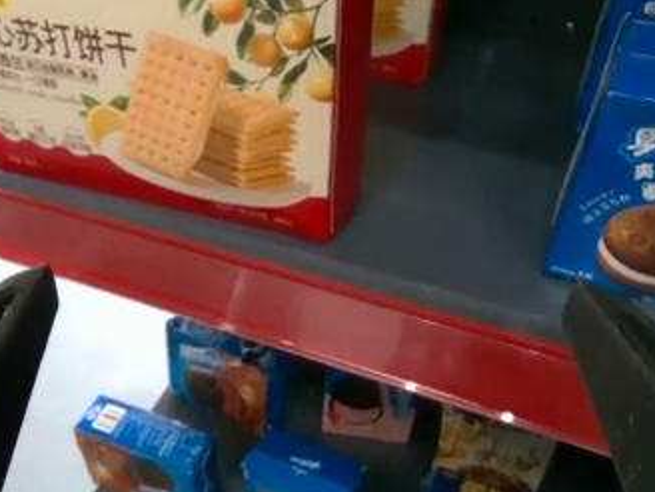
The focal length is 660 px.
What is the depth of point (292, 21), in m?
0.253
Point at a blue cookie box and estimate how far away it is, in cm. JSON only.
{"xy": [148, 435], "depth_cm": 62.8}
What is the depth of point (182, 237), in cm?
33.7
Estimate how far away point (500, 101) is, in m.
0.420
